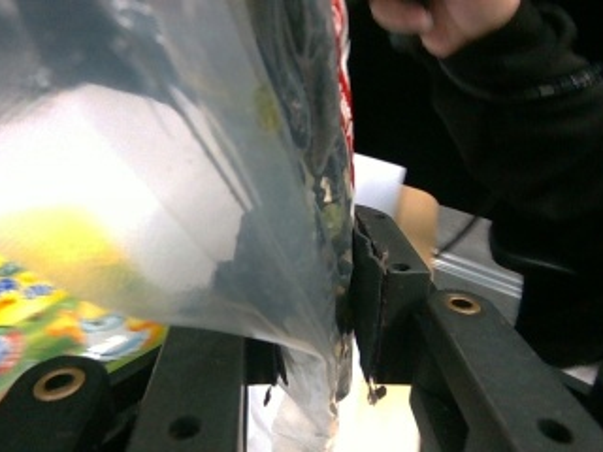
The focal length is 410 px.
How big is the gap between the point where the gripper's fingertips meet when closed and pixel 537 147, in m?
0.315

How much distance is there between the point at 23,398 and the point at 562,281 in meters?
0.475

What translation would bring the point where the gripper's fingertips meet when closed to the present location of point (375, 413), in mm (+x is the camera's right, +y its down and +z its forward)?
(53, 134, 198)

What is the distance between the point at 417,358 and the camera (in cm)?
7.7

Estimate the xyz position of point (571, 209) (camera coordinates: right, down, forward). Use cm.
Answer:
(24.3, -1.4, 38.4)

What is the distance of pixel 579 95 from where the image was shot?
321 mm

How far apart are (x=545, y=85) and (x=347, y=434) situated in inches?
11.73

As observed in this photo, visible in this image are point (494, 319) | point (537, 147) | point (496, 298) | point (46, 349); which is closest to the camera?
point (494, 319)

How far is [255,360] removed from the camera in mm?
76

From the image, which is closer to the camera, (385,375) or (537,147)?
(385,375)

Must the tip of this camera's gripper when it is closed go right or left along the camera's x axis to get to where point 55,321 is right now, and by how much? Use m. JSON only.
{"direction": "left", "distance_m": 0.174}

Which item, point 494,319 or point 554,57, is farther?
point 554,57

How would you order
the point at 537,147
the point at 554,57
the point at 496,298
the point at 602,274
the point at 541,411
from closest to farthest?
1. the point at 541,411
2. the point at 554,57
3. the point at 537,147
4. the point at 602,274
5. the point at 496,298

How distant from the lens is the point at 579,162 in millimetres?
353

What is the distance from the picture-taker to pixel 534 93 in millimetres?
325

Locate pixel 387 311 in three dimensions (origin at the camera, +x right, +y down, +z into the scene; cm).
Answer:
(1.6, 1.6, 7.7)

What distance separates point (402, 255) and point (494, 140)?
1.061 feet

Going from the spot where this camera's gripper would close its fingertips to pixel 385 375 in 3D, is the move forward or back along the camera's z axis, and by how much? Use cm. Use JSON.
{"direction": "back", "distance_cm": 3.4}

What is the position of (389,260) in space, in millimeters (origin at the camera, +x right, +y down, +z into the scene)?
(17, 7, 80)

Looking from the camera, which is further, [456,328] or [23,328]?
[23,328]

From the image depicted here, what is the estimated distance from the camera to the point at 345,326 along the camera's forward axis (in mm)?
91

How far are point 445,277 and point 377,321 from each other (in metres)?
1.362

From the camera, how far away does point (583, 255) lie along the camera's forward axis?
1.360 feet

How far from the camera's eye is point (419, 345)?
0.252 ft

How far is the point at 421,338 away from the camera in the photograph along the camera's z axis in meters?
0.076

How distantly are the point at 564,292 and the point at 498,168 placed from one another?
6.31 inches

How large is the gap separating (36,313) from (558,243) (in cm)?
46.8
